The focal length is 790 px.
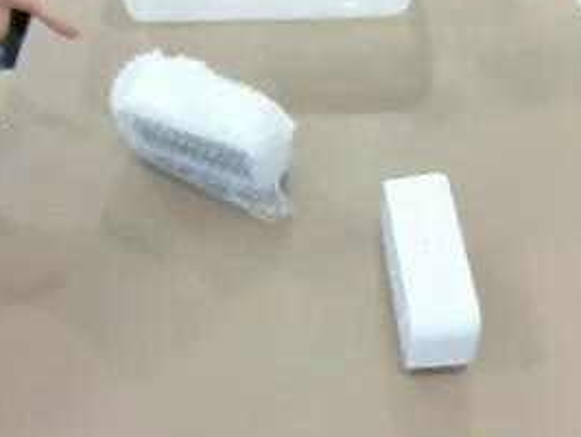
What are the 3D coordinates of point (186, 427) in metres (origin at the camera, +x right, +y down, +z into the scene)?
(-0.072, 0.146, 0.540)

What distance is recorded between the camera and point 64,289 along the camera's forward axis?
0.611 metres

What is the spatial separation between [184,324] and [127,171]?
164 millimetres

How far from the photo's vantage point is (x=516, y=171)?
2.208 ft

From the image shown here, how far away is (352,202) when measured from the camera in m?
0.655

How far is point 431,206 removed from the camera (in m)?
0.561

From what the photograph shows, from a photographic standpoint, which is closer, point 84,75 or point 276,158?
point 276,158

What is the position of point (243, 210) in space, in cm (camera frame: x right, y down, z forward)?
(-3.8, -0.6, 65.4)

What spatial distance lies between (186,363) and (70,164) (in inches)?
9.09

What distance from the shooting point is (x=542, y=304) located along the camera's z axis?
592 millimetres

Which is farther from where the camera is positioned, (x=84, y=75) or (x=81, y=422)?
(x=84, y=75)

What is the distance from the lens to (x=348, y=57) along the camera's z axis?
762mm

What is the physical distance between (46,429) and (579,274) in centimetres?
42.7

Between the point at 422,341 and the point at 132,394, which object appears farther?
the point at 132,394

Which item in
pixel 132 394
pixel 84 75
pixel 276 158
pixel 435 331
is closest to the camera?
pixel 435 331

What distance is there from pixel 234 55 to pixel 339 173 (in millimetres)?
181

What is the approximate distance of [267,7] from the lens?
783mm

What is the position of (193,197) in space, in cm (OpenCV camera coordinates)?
(-8.1, -1.8, 66.2)

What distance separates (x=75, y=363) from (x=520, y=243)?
0.363 m

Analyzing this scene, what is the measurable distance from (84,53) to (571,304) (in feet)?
1.716

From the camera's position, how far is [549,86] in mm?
736

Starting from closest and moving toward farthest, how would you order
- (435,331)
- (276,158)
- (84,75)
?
(435,331) < (276,158) < (84,75)

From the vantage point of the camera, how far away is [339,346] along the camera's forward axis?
57.6 centimetres
